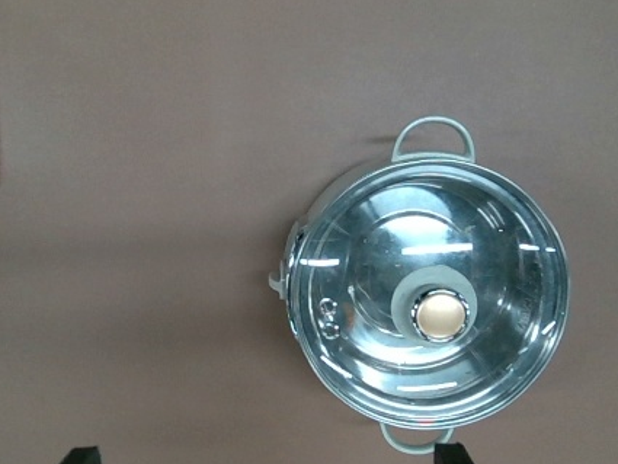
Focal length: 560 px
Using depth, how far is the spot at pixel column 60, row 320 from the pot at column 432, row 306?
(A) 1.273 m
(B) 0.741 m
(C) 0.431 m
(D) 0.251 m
C
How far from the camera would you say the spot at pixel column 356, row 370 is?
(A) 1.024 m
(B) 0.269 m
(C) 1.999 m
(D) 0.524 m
D
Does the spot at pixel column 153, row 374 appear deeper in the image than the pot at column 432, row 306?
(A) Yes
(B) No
A
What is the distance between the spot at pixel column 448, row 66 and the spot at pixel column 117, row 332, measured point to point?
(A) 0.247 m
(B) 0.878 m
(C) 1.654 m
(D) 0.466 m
D
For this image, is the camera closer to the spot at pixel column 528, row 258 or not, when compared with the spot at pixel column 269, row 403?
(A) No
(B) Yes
B
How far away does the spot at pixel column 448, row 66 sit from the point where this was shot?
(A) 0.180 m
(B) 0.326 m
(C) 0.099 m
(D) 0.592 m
D
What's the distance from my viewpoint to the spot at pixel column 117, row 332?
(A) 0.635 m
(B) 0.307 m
A
